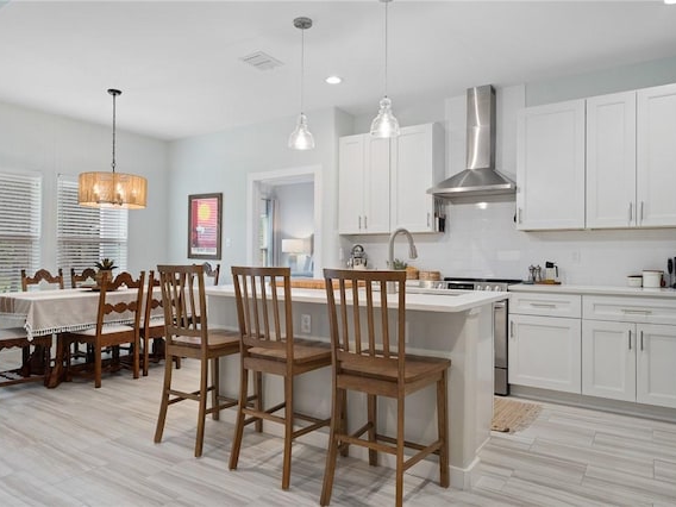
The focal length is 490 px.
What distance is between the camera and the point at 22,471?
8.39 feet

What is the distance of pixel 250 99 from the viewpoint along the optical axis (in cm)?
516

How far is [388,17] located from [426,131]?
175cm

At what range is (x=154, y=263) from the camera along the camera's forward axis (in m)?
7.00

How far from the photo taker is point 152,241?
22.9ft

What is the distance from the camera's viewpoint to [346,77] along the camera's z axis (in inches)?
178

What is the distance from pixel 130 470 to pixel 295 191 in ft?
23.0

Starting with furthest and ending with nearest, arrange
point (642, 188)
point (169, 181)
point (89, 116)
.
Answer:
point (169, 181) → point (89, 116) → point (642, 188)

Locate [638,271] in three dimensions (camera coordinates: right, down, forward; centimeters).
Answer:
(253, 16, 420)

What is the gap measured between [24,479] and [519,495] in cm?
247

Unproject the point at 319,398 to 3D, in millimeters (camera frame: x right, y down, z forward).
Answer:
(-112, 873, 2975)

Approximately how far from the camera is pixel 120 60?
13.4ft

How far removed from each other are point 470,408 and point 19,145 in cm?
556

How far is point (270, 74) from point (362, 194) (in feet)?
5.26

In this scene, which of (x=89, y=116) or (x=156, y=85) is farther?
(x=89, y=116)

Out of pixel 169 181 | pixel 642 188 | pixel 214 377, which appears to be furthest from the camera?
pixel 169 181

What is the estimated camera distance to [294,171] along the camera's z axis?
5777 millimetres

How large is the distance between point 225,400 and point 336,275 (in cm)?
146

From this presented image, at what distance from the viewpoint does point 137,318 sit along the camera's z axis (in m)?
4.42

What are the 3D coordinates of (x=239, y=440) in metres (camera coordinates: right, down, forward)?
(-0.53, 1.01, 2.64)

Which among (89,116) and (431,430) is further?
(89,116)

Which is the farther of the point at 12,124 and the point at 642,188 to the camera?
the point at 12,124

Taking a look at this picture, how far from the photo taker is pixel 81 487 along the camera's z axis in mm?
2405
